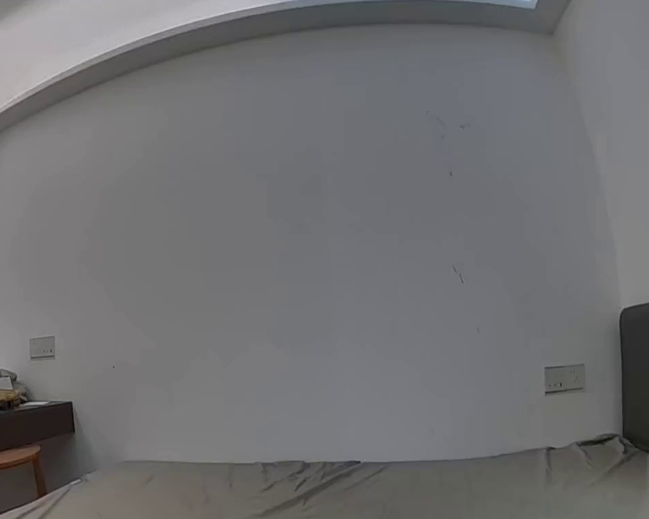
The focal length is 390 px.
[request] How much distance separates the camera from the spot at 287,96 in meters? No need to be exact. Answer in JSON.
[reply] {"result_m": 1.6}
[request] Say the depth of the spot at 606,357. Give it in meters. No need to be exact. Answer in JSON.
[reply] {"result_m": 1.2}
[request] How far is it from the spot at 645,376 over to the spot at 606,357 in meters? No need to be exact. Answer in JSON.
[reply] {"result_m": 0.2}
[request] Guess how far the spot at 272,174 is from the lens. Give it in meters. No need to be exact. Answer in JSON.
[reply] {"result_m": 1.5}
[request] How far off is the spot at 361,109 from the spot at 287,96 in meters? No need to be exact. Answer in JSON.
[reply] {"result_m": 0.3}
